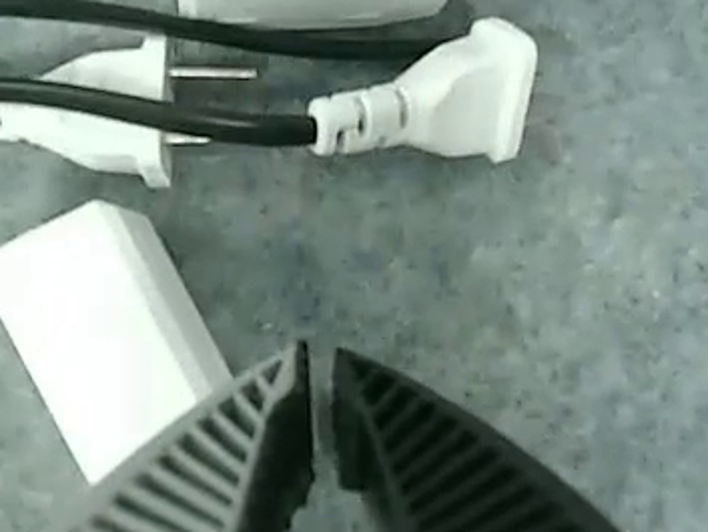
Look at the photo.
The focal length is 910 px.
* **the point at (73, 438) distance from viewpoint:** 132 mm
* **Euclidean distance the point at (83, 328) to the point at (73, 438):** 15 mm
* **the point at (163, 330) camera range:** 134 mm
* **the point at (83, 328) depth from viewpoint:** 132 mm
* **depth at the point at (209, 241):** 146 mm
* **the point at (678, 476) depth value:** 156 mm
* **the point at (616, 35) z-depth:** 155 mm
